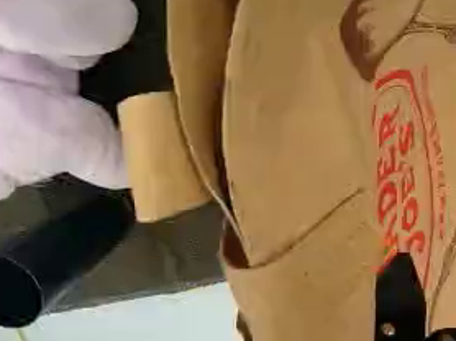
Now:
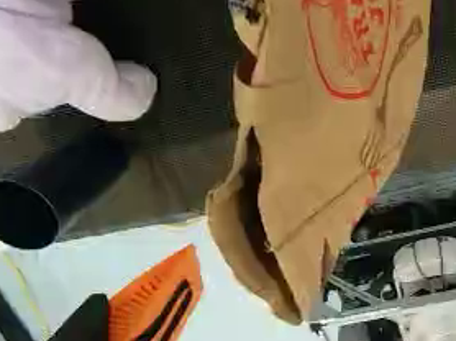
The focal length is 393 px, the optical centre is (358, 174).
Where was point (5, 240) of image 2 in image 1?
out of view
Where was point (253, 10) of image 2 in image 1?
moved
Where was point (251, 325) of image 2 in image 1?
out of view
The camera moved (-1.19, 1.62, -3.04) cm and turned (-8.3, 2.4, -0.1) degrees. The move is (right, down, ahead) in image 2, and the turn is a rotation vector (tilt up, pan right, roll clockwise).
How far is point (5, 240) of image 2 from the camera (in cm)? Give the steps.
Match in image 1: out of view, so can't triangulate
Depth ≈ 43.1 cm
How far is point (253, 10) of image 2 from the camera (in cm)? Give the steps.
Match in image 1: it moved, so can't triangulate
Depth ≈ 18.2 cm
